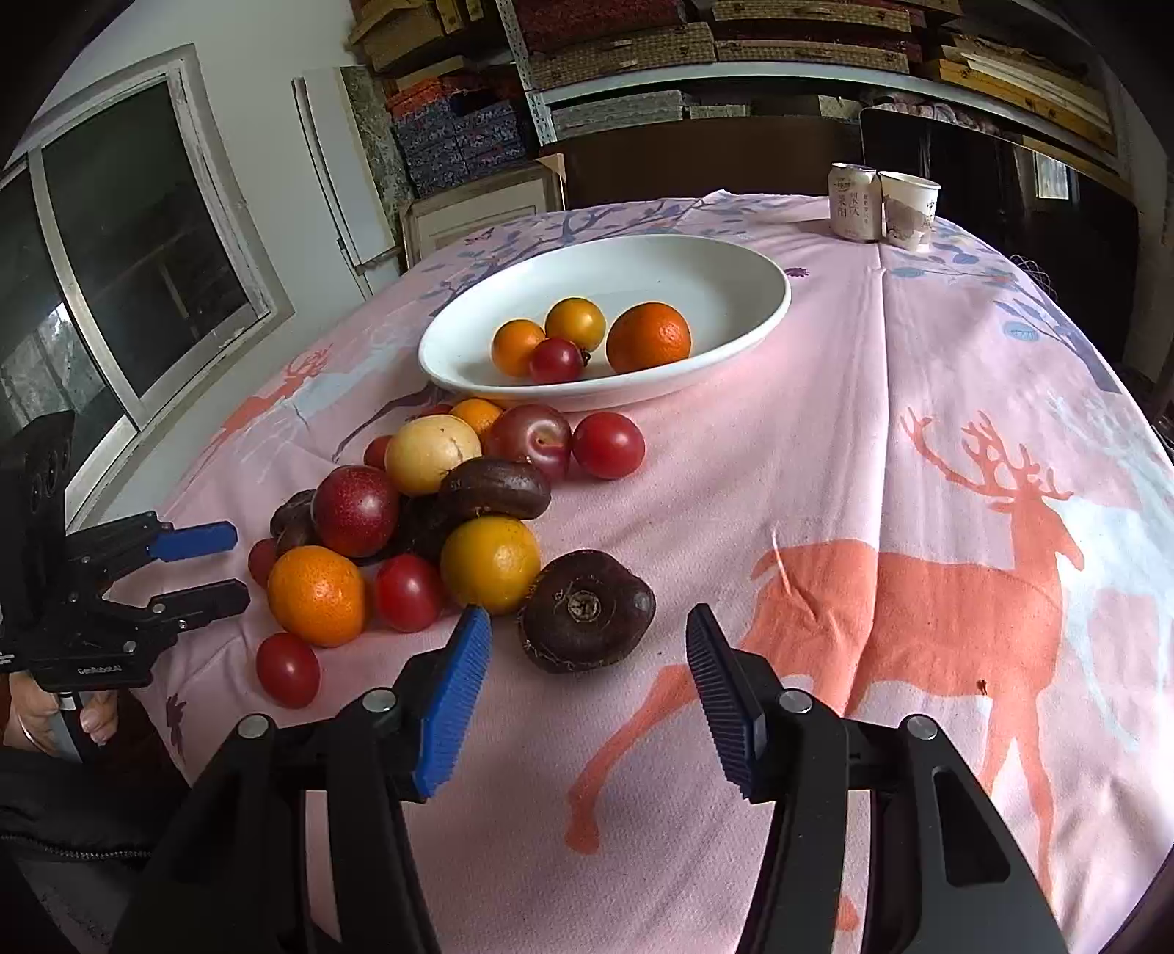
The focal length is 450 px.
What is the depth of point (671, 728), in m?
0.120
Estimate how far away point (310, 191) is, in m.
1.011
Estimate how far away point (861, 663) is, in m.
0.117
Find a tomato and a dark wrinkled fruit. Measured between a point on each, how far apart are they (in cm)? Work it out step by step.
Tomato: pixel (605, 445), depth ≈ 18.9 cm
Dark wrinkled fruit: pixel (588, 610), depth ≈ 14.0 cm
Difference across the image ≈ 5.8 cm
Depth difference = 18.9 - 14.0 = 4.9 cm
Distance = √(difference across the image² + depth difference²) = √(5.8² + 4.9²) = 7.6 cm
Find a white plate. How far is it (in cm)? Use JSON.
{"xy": [727, 289], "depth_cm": 30.0}
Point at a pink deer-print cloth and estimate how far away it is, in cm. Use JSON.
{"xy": [919, 501], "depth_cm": 15.4}
